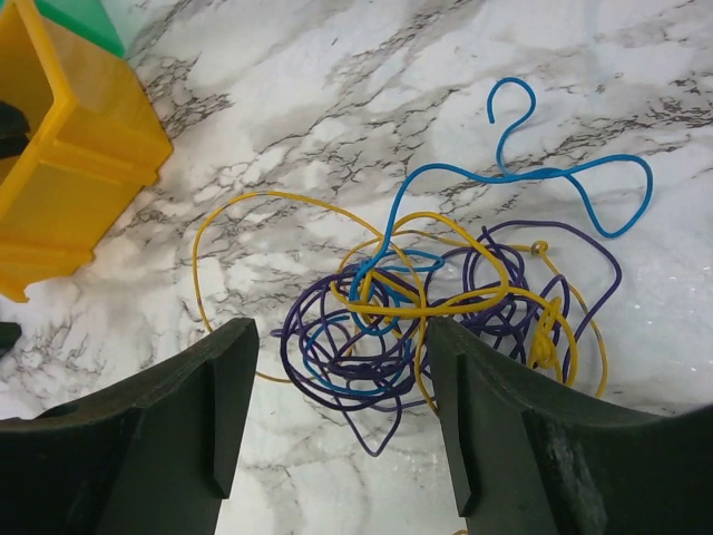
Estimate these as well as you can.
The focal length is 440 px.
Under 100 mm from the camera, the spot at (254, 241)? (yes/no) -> No.
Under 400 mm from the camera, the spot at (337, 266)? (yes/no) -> Yes.
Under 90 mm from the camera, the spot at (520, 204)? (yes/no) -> No.
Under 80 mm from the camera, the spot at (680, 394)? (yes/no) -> No.
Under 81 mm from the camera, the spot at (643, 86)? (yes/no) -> No.
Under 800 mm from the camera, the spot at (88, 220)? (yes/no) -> Yes.
